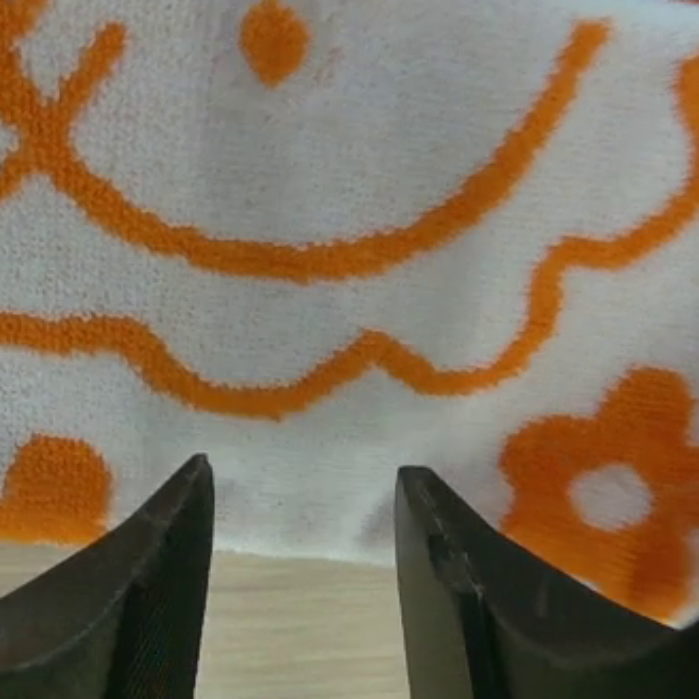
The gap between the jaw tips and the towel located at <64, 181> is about 6.7 centimeters.
